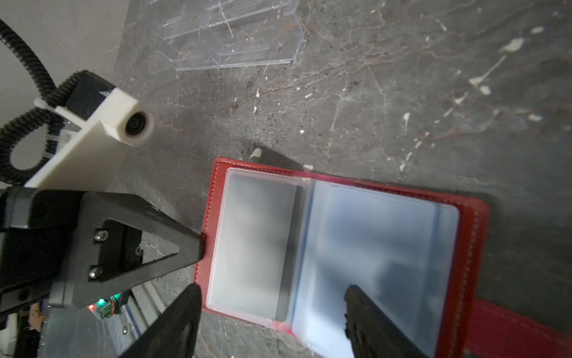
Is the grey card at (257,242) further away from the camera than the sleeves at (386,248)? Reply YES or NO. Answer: YES
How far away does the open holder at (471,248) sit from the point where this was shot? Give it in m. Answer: ~0.090 m
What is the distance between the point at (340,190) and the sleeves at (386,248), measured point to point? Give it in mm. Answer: ~37 mm
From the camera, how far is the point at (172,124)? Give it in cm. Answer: ~26.6 cm
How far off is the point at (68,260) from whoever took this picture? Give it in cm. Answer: ~12.5 cm
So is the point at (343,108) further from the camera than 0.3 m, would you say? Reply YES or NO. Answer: NO
